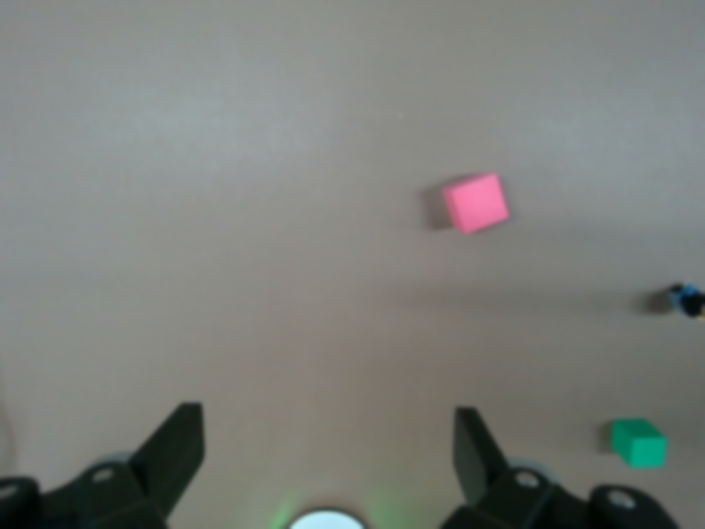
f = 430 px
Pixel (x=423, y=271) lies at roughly 62 centimetres from the camera.
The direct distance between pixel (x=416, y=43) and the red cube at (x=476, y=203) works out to 22 centimetres.
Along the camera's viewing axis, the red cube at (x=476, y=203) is 54 centimetres out.
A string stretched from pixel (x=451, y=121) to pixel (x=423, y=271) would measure 21 centimetres.
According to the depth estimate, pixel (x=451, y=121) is 57 centimetres from the camera.
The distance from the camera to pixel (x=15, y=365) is 66 centimetres.
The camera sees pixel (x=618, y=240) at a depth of 61 centimetres.
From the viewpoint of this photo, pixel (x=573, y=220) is 60 centimetres away.
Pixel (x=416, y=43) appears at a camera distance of 55 centimetres.
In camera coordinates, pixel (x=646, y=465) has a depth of 63 centimetres.
